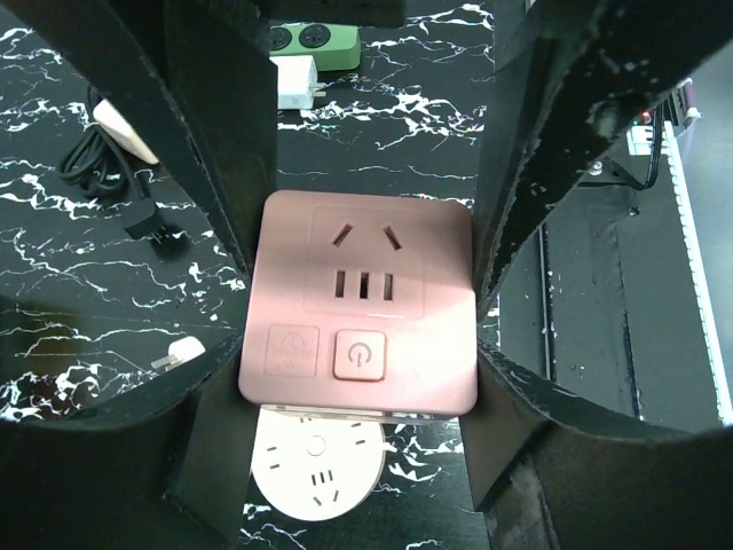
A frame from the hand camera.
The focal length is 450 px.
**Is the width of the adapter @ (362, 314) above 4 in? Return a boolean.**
False

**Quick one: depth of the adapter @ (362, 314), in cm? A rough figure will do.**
Around 11 cm.

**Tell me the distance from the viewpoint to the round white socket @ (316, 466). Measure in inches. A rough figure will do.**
Around 13 in.

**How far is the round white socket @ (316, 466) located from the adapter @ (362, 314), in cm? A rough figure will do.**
Around 25 cm.

